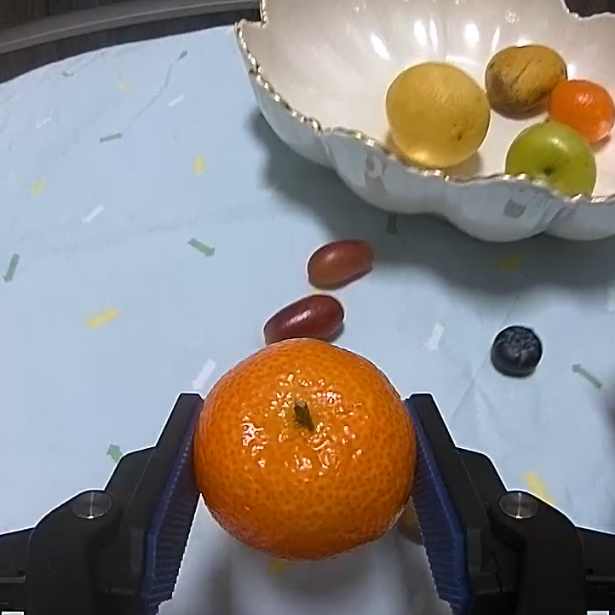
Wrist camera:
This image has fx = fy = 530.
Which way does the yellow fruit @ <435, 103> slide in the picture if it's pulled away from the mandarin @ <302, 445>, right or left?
right
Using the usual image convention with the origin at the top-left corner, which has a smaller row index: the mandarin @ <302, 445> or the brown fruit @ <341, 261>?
the brown fruit
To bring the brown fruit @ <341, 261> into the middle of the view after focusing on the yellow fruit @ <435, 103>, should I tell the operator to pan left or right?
left
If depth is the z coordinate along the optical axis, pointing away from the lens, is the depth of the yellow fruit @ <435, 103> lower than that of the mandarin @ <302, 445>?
no
